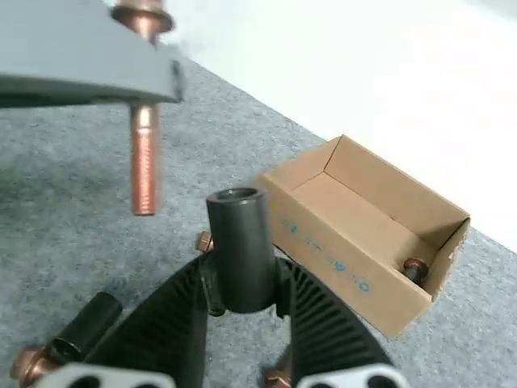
Question: What's the minimum gripper opening that fits around the black sleeve, in inches? Leave out the unit.
Answer: 0.7

Question: How long is the black sleeve, measured along its longest visible side, in inches? Leave out the unit.
Answer: 1.5

Question: Say the depth of the black sleeve. [inches] Leave out the unit.
Answer: 4.0

